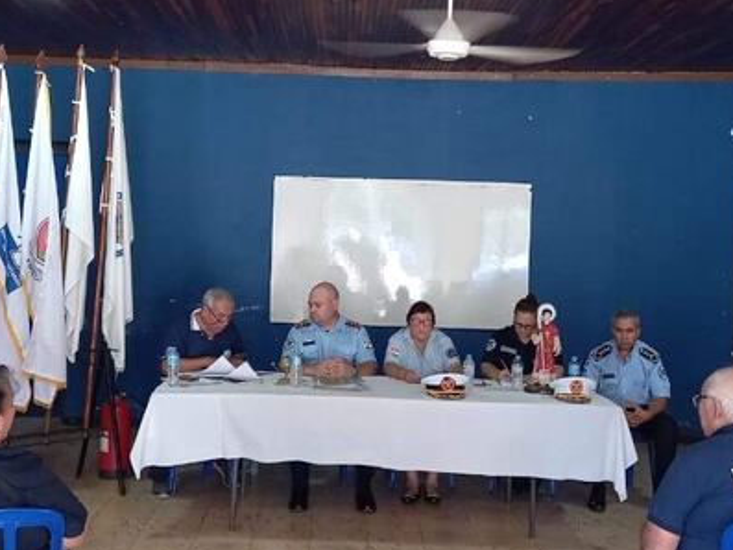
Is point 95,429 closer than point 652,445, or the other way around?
point 652,445

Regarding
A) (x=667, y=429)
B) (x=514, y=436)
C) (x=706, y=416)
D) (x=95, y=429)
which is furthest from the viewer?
(x=95, y=429)

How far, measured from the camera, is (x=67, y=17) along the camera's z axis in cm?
547

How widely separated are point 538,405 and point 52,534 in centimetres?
259

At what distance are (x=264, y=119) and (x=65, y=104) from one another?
124cm

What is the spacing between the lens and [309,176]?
677 centimetres

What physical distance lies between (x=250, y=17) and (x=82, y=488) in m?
2.47

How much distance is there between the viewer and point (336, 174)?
6777mm

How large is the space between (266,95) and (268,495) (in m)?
2.69

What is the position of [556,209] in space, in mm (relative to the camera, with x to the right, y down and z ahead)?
(1204, -415, 6800)

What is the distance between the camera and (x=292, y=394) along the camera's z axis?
177 inches

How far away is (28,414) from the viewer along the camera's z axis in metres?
6.85

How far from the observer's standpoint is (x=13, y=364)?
5.11 meters

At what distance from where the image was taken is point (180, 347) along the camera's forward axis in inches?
218

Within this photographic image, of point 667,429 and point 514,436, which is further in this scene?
point 667,429

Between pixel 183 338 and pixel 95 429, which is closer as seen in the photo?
pixel 183 338

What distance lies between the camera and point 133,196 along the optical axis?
6762 mm

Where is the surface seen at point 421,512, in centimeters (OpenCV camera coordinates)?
(26, 110, 496)

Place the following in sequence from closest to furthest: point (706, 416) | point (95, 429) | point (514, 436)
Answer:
point (706, 416)
point (514, 436)
point (95, 429)

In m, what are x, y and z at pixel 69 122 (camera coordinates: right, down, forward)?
(-1.85, -0.95, 6.67)

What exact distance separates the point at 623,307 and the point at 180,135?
3001mm

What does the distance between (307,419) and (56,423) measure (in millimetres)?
2896

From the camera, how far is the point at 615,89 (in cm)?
674
